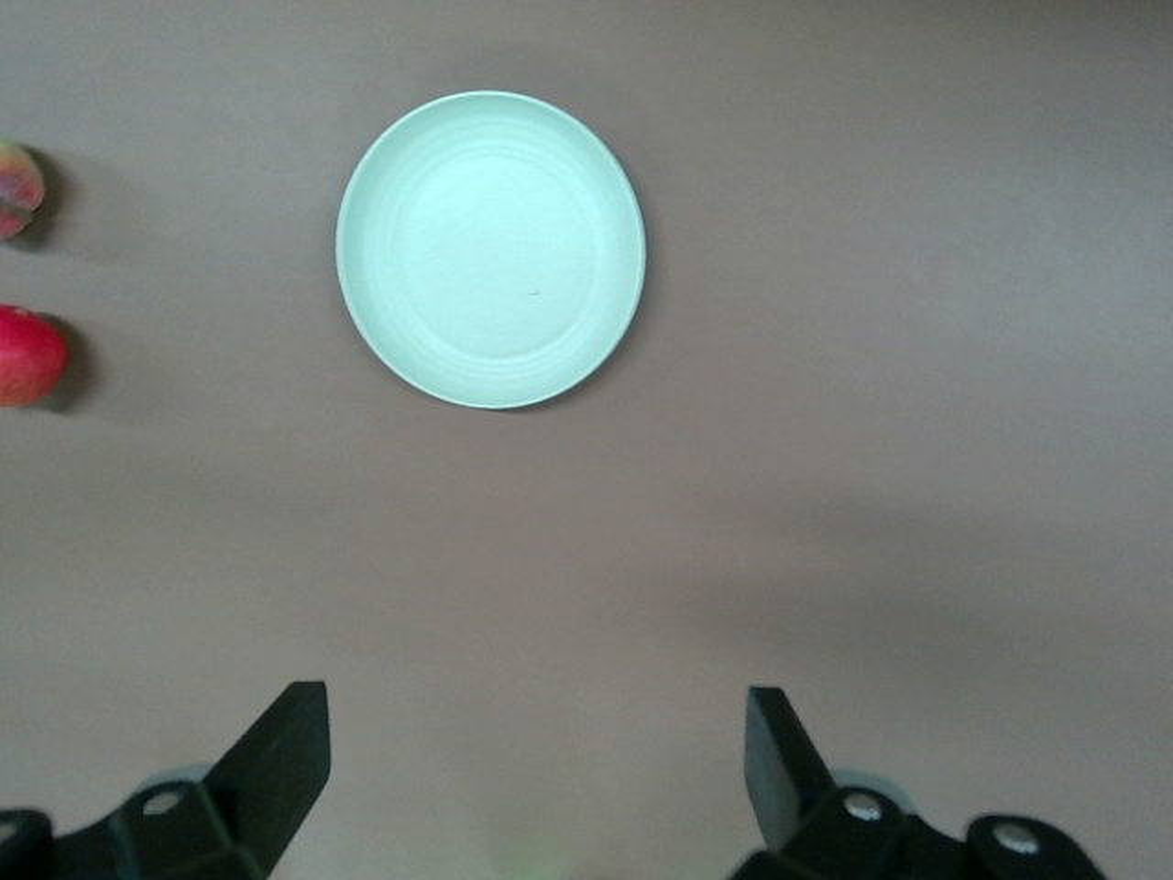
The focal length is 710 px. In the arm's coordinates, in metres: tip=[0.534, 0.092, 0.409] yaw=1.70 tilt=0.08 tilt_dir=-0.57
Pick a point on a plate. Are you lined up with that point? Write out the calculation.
Plate: pixel (490, 242)
Spot straight below the gripper: (599, 425)
Offset right in the image ≈ -0.082 m
Offset up in the image ≈ 0.142 m
Image right, in the arm's axes = (cos(yaw), sin(yaw)) = (cos(1.70), sin(1.70)) = (-0.129, 0.992)
Image up, in the arm's axes = (-sin(yaw), cos(yaw)) = (-0.992, -0.129)
Move = offset right × image right + offset up × image up = -0.082 × (-0.129, 0.992) + 0.142 × (-0.992, -0.129) = (-0.130, -0.100) m
New position = tip + move = (0.534, 0.092) + (-0.130, -0.100) = (0.404, -0.008) m
Distance to move = √((-0.130)² + (-0.100)²) = 0.164 m
Lined up (within 0.02 m)? 0.164 ≥ 0.02, so no
